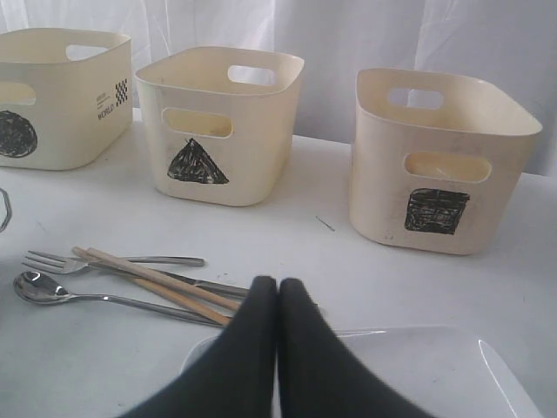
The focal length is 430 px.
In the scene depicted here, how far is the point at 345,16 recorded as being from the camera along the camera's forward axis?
2.303ft

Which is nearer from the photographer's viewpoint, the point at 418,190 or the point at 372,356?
the point at 372,356

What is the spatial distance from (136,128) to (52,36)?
20.1 cm

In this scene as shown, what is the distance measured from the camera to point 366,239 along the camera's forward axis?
480 mm

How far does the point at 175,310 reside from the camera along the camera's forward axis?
1.211ft

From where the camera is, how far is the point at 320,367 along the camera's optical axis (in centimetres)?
7.4

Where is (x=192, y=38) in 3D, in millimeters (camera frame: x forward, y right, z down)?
(819, -161, -288)

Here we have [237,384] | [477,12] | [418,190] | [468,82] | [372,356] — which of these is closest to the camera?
[237,384]

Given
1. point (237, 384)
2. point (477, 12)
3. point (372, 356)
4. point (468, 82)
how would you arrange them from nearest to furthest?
point (237, 384) < point (372, 356) < point (468, 82) < point (477, 12)

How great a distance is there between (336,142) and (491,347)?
0.440m

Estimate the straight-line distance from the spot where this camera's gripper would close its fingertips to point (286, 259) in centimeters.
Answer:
32.5

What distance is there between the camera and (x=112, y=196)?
1.763 feet

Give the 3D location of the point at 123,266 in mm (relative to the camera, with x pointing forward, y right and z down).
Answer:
(401, -143, 71)

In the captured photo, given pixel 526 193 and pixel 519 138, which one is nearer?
pixel 519 138

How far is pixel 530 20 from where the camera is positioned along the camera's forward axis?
2.067ft

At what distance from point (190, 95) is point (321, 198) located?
215mm

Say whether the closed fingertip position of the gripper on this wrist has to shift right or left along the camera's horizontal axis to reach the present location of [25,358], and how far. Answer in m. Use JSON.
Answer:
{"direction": "left", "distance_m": 0.186}

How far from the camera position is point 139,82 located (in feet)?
1.507

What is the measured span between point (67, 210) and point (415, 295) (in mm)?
394

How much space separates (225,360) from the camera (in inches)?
2.95

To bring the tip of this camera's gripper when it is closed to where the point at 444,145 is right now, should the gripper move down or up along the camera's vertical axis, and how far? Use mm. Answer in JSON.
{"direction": "up", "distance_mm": 71}

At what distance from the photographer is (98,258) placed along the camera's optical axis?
0.411 metres

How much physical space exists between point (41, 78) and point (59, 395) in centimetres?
36.8

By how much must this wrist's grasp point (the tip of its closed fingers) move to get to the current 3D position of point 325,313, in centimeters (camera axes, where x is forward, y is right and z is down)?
(25.8, 4.3, 7.6)

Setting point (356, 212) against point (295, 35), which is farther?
point (295, 35)

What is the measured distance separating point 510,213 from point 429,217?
7.29 inches

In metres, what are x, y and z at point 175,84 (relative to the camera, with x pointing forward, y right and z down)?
(0.606, -0.143, -0.149)
